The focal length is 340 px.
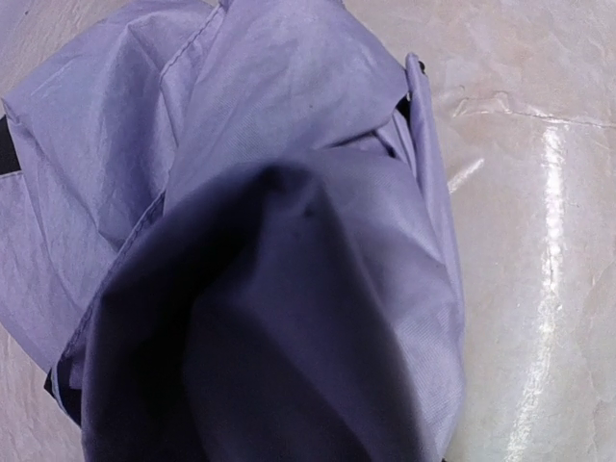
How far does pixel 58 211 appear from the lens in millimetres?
155

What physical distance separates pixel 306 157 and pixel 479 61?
7.5 centimetres

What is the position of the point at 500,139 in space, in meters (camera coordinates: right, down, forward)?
(0.064, -0.031, 0.098)

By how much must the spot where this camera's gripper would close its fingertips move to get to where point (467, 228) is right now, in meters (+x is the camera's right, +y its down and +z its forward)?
(0.048, -0.052, 0.003)

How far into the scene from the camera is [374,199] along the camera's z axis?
0.093m

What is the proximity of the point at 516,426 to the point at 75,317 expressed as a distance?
20.2cm

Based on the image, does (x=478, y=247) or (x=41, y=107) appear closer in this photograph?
(x=478, y=247)

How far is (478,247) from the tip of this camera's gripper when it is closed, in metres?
0.068

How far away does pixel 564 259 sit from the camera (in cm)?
8.6

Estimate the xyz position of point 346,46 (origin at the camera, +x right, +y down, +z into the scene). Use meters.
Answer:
(0.014, -0.069, 0.114)

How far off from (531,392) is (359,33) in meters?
0.140

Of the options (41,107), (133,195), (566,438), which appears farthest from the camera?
(41,107)

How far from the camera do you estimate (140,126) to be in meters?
0.141

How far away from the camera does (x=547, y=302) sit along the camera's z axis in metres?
0.086

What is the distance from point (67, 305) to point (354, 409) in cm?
16.5

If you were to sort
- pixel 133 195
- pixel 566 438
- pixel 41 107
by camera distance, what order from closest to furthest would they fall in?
pixel 566 438 → pixel 133 195 → pixel 41 107

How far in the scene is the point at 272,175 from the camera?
0.340 ft

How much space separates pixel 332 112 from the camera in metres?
0.111

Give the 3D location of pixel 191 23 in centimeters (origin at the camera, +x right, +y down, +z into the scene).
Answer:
(-6.0, -10.6, 14.5)

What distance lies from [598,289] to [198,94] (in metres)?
0.165

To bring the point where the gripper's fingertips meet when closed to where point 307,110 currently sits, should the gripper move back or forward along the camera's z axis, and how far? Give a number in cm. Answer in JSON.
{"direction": "forward", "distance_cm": 2.0}

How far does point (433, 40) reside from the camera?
0.110 metres

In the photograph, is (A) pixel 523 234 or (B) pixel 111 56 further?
(B) pixel 111 56

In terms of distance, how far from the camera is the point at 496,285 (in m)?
0.092

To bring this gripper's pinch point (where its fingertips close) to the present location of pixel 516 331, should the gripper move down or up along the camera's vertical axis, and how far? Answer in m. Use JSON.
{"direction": "up", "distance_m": 0.020}

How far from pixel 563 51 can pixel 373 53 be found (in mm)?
77

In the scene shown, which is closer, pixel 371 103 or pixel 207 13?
pixel 371 103
